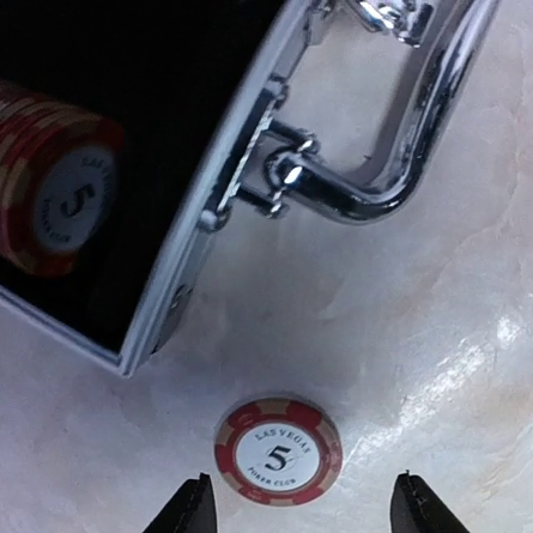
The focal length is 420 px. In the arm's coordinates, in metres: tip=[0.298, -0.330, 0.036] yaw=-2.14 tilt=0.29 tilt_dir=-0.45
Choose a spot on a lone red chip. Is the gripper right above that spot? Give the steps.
Lone red chip: pixel (278, 452)
Going straight down, the gripper lands at: (305, 439)
Gap right in the image: about -0.008 m
Gap up in the image: about -0.005 m
Image right, in the arm's axes = (cos(yaw), sin(yaw)) = (cos(-2.14), sin(-2.14)) = (-0.539, -0.842)
Image up, in the arm's axes = (-sin(yaw), cos(yaw)) = (0.842, -0.539)
Move = gap right * image right + gap up * image up = -0.008 * (-0.539, -0.842) + (-0.005) * (0.842, -0.539) = (0.000, 0.009) m
Target = tip + move = (0.298, -0.330) + (0.000, 0.009) = (0.298, -0.321) m
Length of the move = sqrt(0.000^2 + 0.009^2) = 0.009 m
Lined up (within 0.02 m)? 0.009 < 0.02, so yes
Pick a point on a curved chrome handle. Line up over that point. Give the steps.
Curved chrome handle: pixel (426, 108)
Going straight down, the gripper lands at: (305, 439)
Gap right in the image: about 0.033 m
Gap up in the image: about 0.092 m
Image right, in the arm's axes = (cos(yaw), sin(yaw)) = (cos(-2.14), sin(-2.14)) = (-0.539, -0.842)
Image up, in the arm's axes = (-sin(yaw), cos(yaw)) = (0.842, -0.539)
Move = gap right * image right + gap up * image up = 0.033 * (-0.539, -0.842) + 0.092 * (0.842, -0.539) = (0.060, -0.077) m
Target = tip + move = (0.298, -0.330) + (0.060, -0.077) = (0.358, -0.407) m
Length of the move = sqrt(0.060^2 + (-0.077)^2) = 0.098 m
Lined up before moving (within 0.02 m)? 0.098 >= 0.02, so no
